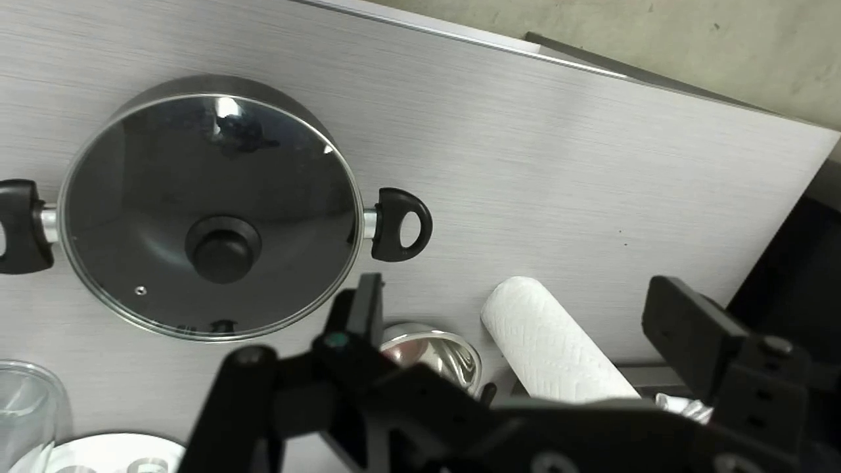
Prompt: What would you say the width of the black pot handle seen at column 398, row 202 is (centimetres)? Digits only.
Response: 5.5

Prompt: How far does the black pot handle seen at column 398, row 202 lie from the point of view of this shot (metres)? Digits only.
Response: 0.468

